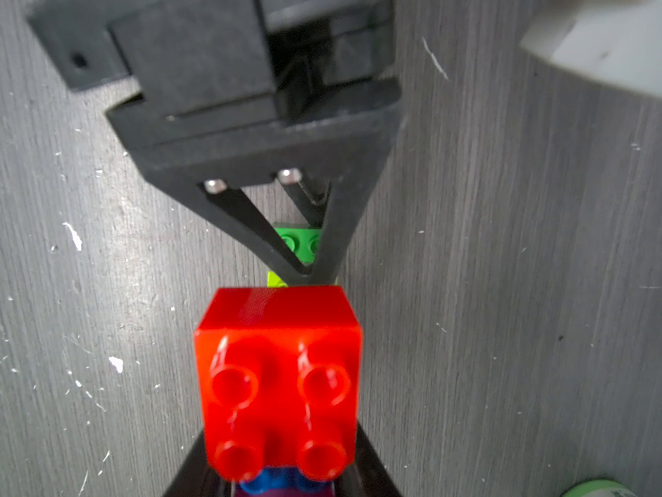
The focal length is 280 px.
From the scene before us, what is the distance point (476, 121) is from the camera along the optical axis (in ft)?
0.548

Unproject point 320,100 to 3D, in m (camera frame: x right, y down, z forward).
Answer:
(-0.003, -0.031, 0.065)

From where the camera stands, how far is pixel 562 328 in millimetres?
200

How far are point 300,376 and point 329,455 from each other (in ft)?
0.066

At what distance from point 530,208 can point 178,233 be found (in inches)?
7.97

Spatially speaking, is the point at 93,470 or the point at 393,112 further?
the point at 93,470

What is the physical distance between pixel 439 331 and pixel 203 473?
0.516 feet

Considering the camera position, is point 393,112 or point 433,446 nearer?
point 393,112

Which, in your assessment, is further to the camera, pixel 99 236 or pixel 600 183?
pixel 600 183

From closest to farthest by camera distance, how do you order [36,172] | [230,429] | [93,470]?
[230,429], [36,172], [93,470]

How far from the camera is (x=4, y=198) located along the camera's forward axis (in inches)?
5.22

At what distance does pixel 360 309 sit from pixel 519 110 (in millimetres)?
134

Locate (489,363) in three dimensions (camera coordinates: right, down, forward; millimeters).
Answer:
(99, 68, 196)

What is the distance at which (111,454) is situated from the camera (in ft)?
0.550

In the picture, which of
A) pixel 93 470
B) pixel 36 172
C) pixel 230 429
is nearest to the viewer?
pixel 230 429

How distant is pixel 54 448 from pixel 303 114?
0.250 metres

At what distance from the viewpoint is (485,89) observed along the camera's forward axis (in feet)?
0.540

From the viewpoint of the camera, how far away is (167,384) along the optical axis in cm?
16.5

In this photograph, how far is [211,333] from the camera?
5.6 centimetres

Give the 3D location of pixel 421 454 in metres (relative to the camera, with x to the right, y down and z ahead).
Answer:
(0.060, 0.130, 0.202)

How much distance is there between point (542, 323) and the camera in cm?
19.7

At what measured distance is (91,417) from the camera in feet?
0.530

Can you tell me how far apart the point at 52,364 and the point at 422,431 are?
0.788 feet
